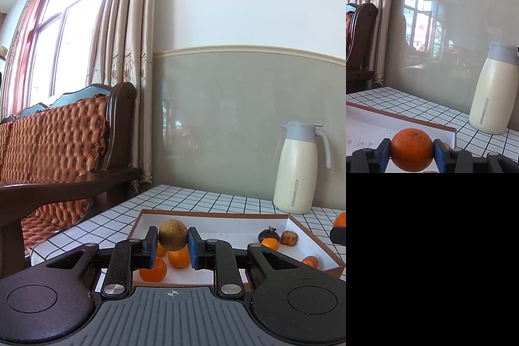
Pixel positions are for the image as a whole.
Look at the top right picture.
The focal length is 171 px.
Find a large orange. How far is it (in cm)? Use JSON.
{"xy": [412, 149], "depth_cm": 12.4}
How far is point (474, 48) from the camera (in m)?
0.604
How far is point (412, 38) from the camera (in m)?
0.759
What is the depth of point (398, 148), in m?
0.127
